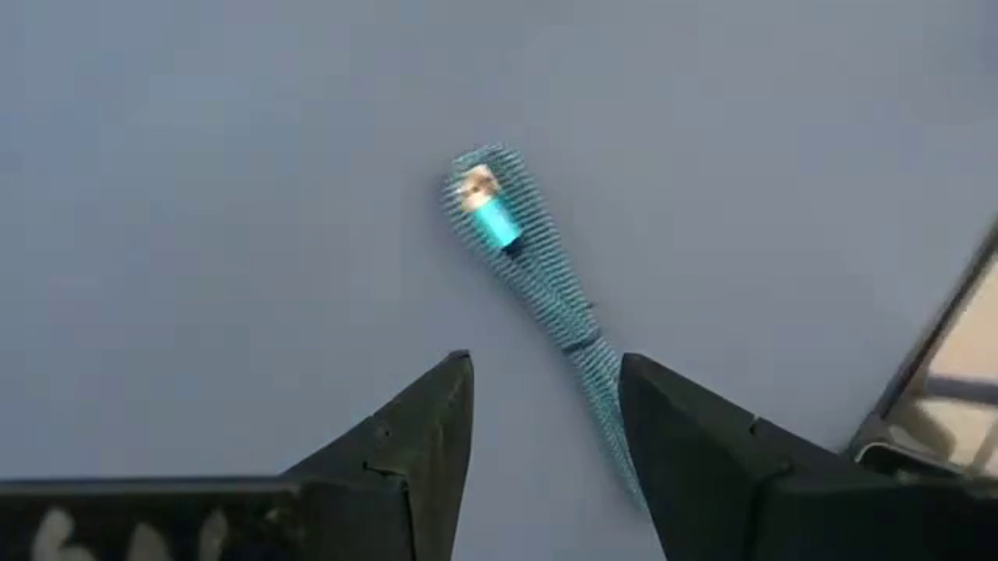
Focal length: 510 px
Does the TCP fall short of the blue-tongued plug after 100 millimetres along its heading? Answer in JSON.
Answer: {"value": false}
side-to-side offset of the blue-tongued plug from fingertips
Report lengths in mm. Roughly is fine. Answer in JSON. Use signs: + is left.
Answer: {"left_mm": 17}
To line the tool tip up with the blue-tongued plug, do you move up or down in the image? Answer in JSON.
Answer: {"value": "up"}
